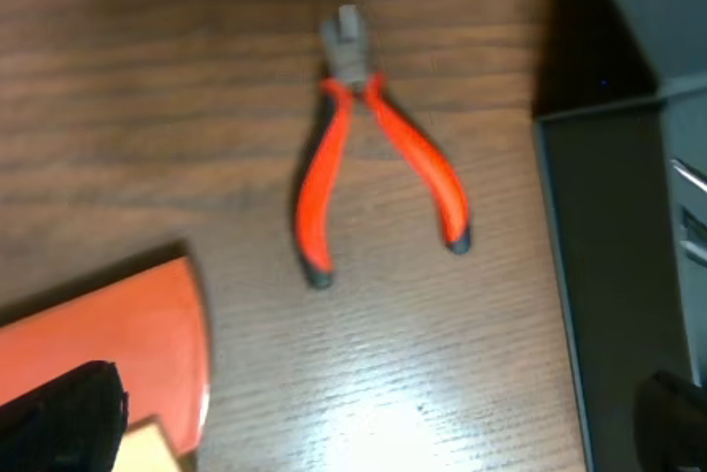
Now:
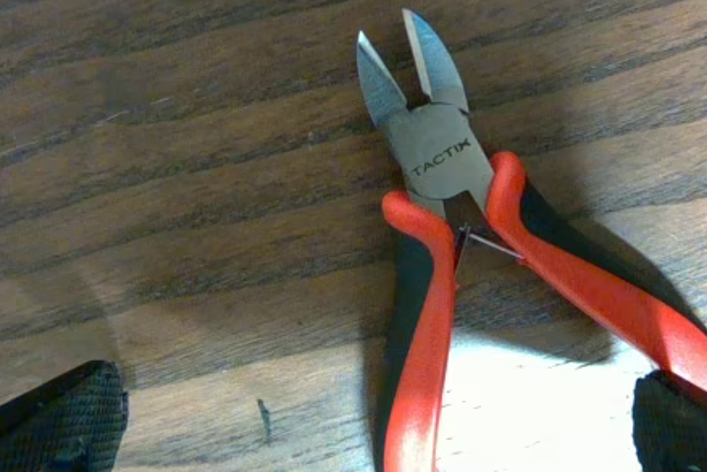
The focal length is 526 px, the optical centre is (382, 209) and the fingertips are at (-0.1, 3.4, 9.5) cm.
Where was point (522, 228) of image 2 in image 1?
[380, 102]
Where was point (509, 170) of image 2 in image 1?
[378, 80]
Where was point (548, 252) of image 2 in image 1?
[389, 117]
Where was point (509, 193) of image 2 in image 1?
[376, 84]
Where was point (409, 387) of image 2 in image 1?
[314, 174]
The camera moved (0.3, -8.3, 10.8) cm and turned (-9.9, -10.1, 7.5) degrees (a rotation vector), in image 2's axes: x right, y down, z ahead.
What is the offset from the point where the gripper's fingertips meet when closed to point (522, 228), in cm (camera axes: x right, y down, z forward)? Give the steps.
Same point in image 1: (380, 102)
Lens distortion: small
Corrected for the turn = (380, 102) rotated by (9.9, 10.1, -7.5) degrees = (455, -4)
Parallax in y = -4 − 228 = -232 px
Pixels from centre = -4 − 209 = -213 px
Depth = (focal length × move down − pixels from centre × move ahead) / parallax = (526 × (-8.3) − (-213) × 10.8) / (-232) = (-4365.8 − (-2300.4)) / (-232) = -2065.4 / (-232) = 8.9 cm
Right of the camera = (x − centre x) × depth / focal length = (522 − 382) × 8.9 / 526 = 2.4 cm
Down from the camera = (y − centre y) × depth / focal length = (228 − 209) × 8.9 / 526 = 0.3 cm
Offset = (right, down, depth) − fingertips = (2.4, 0.3, 8.9) − (-0.1, 3.4, 9.5) = (2.5, -3.1, -0.6) cm
Would closing now pinch that exact spot? no
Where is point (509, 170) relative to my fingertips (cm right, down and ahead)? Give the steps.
Same point in image 1: (378, 80)
Lens distortion: small
Corrected for the turn = (378, 80) rotated by (9.9, 10.1, -7.5) degrees = (450, -28)
Parallax in y = -28 − 170 = -198 px
Pixels from centre = -28 − 209 = -237 px
Depth = (focal length × move down − pixels from centre × move ahead) / parallax = (526 × (-8.3) − (-237) × 10.8) / (-198) = (-4365.8 − (-2559.6)) / (-198) = -1806.2 / (-198) = 9.1 cm
Right of the camera = (x − centre x) × depth / focal length = (509 − 382) × 9.1 / 526 = 2.2 cm
Down from the camera = (y − centre y) × depth / focal length = (170 − 209) × 9.1 / 526 = -0.7 cm
Offset = (right, down, depth) − fingertips = (2.2, -0.7, 9.1) − (-0.1, 3.4, 9.5) = (2.3, -4.1, -0.4) cm
Would closing now pinch that exact spot? no
